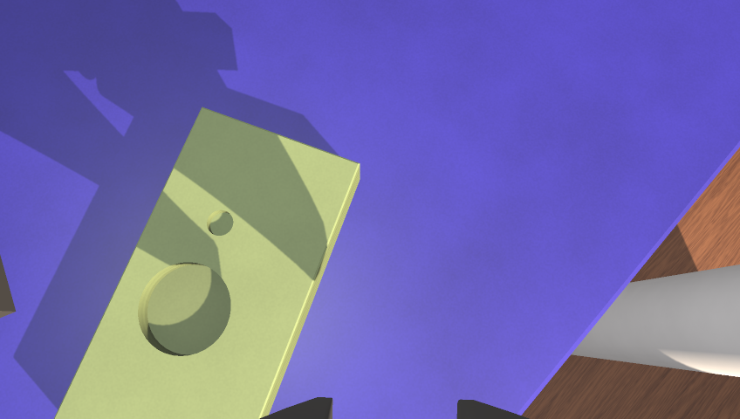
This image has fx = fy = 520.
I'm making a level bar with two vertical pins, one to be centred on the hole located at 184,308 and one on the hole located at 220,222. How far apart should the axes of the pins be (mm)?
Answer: 27
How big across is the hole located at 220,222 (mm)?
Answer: 8
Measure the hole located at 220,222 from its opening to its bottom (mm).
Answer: 4
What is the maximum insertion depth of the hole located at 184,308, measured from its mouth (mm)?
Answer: 7
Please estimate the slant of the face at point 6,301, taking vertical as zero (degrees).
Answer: 0
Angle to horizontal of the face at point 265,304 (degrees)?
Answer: 0
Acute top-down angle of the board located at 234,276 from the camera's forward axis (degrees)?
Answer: 16
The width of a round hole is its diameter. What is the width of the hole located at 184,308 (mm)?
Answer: 27
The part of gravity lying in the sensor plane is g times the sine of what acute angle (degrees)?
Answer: 13
